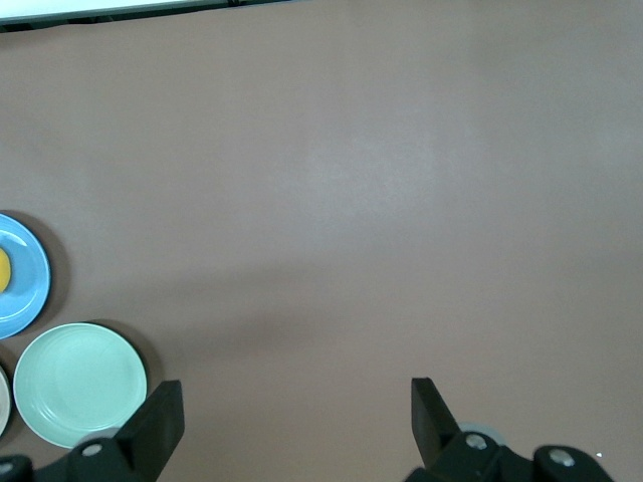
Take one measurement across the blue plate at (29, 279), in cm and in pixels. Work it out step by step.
Physical span ≈ 15.5 cm
Edge pixels: (25, 226), (25, 327)
Apparent span = 327 − 226 = 101 px
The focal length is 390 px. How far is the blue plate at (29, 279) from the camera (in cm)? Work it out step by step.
Depth = focal length × physical span / apparent span = 390 × 15.5 / 101 = 59.9 cm
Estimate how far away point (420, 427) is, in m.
0.135
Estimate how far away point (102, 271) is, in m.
0.606
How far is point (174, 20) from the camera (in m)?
0.584
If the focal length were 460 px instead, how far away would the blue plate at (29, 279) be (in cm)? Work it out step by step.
Depth = focal length × physical span / apparent span = 460 × 15.5 / 101 = 70.6 cm
